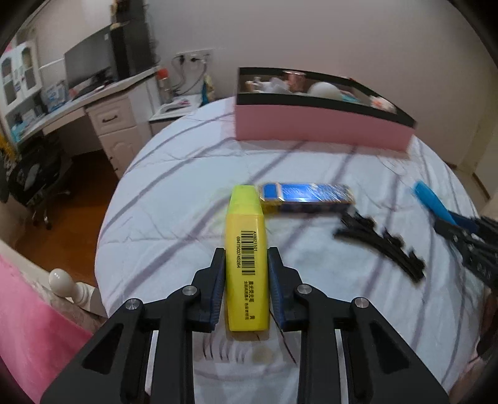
1. Measure the straight-line distance from the black hair clip @ (360, 227) to the yellow highlighter @ (248, 305).
9.8 cm.
2. Along the viewing direction, how far away is the yellow highlighter?
9.3 cm.
3. I'm curious how wide the yellow highlighter is.
2.3 cm.
